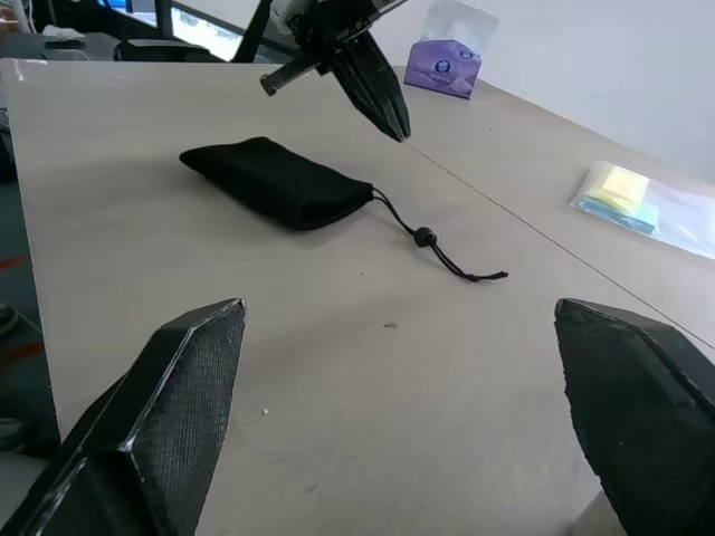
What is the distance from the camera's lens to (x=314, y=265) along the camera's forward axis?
0.32 metres

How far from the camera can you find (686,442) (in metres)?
0.06

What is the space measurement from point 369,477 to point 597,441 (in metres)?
0.14

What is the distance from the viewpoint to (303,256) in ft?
1.05

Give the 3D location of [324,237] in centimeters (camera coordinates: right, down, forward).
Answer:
(-2.0, -2.4, 34.4)

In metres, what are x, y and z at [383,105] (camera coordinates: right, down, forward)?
(0.022, -0.110, 0.301)

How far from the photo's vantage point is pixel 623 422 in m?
0.07

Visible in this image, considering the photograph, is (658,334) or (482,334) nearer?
(658,334)

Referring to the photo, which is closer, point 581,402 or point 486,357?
point 581,402

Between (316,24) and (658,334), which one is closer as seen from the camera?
(658,334)

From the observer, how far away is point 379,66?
11.48 inches

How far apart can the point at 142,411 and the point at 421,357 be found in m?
0.22

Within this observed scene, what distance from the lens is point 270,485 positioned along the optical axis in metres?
0.19

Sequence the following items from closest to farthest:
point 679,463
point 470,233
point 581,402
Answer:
point 679,463, point 581,402, point 470,233

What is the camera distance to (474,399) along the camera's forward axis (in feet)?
0.81

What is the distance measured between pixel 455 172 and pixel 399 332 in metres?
0.28

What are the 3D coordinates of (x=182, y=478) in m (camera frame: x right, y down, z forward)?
(-0.026, 0.032, 0.067)

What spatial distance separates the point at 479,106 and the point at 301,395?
2.211ft

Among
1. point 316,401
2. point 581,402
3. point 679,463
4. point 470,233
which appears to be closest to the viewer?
point 679,463

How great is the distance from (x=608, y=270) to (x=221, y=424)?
402mm

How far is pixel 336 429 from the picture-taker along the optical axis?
0.22 m

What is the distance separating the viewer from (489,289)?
13.10 inches

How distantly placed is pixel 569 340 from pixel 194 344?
75mm
